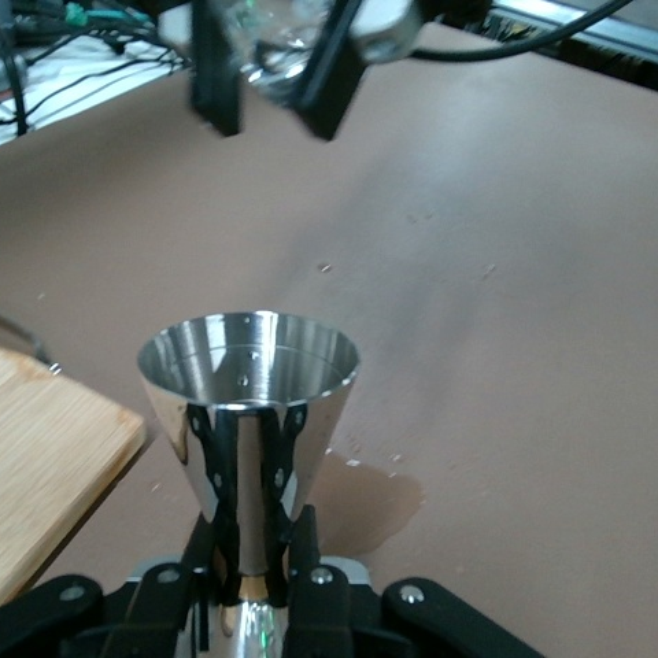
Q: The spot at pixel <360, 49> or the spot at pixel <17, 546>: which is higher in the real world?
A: the spot at pixel <360, 49>
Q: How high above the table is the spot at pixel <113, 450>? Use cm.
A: 1.7cm
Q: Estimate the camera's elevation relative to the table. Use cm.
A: 24.6cm
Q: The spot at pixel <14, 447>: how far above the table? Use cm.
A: 1.8cm
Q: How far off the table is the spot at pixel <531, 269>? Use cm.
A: 0.0cm
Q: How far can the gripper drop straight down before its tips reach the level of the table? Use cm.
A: 8.7cm
